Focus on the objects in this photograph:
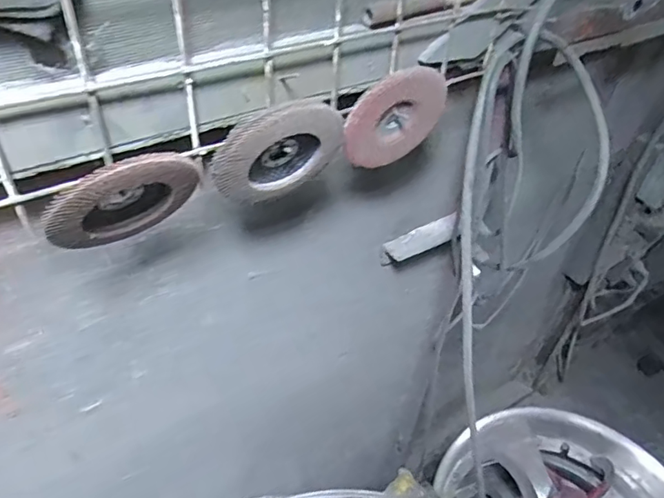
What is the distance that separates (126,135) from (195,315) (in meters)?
0.24

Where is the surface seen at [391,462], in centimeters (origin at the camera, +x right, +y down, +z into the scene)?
(12.1, 43.6, 105.2)

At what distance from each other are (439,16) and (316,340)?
40.8cm

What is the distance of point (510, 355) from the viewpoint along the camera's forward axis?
1.39 metres

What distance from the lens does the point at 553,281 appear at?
4.029 ft

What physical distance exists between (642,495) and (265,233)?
3.040 feet

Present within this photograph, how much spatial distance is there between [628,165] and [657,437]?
0.82m

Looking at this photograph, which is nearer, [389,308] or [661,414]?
[389,308]

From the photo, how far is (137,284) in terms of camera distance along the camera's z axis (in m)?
0.45

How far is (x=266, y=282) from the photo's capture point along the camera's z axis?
545mm

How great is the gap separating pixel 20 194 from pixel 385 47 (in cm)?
26.8

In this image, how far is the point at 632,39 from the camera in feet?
2.15

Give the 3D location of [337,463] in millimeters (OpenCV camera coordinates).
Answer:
(10, 369, 888)

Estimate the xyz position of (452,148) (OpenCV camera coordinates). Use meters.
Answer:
(0.131, -0.110, 0.561)

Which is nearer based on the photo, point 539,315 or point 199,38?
point 199,38

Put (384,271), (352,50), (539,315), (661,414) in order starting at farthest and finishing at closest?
(661,414), (539,315), (384,271), (352,50)

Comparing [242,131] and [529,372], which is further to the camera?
[529,372]

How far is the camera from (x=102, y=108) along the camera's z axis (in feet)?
0.99

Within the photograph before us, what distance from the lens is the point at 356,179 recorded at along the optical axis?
526 mm

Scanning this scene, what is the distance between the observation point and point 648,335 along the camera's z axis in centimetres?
152.6

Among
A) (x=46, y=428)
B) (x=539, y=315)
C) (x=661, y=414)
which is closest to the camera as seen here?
(x=46, y=428)

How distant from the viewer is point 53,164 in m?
0.31

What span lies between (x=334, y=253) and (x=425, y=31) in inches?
10.14
